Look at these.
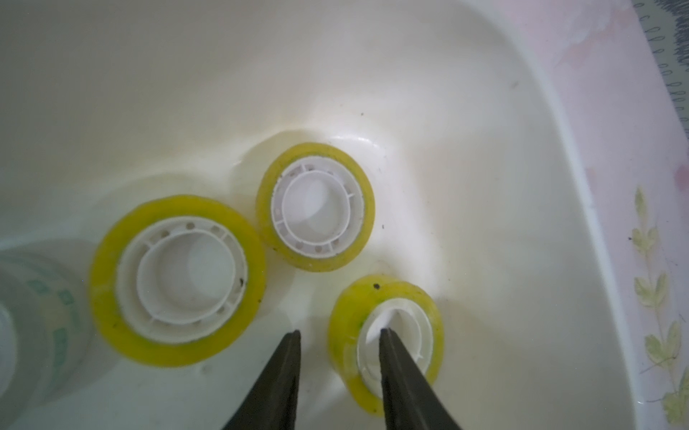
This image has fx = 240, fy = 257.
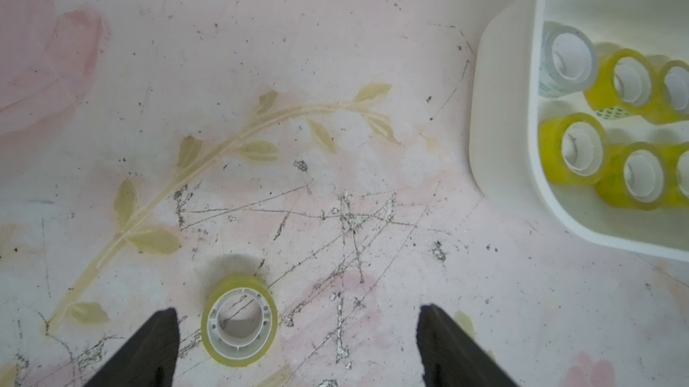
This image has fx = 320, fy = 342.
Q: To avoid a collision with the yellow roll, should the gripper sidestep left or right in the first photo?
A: right
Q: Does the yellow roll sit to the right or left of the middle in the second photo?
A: right
